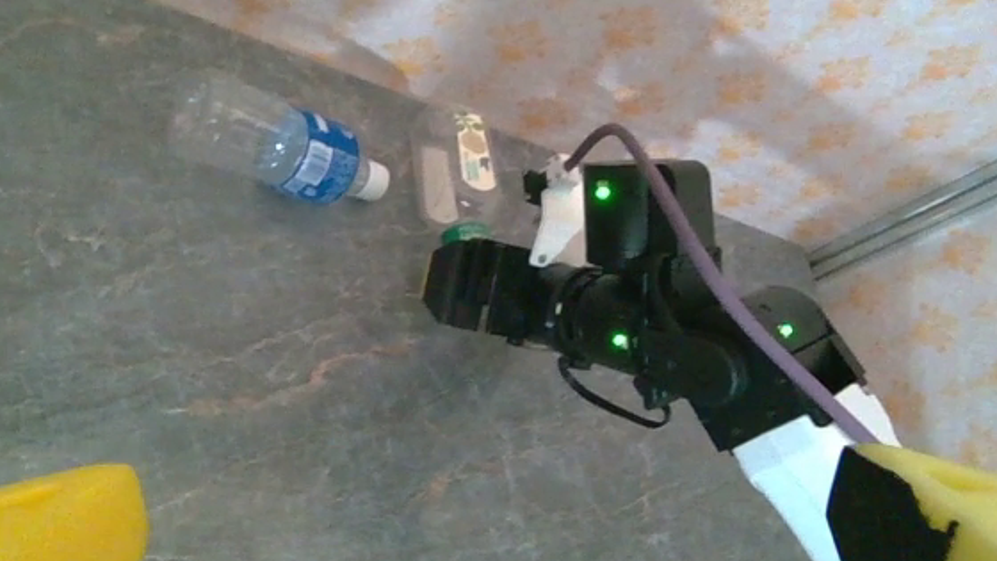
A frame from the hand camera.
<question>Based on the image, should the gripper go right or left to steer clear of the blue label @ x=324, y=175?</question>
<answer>Right</answer>
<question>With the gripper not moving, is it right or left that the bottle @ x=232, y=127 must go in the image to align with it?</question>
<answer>Right</answer>
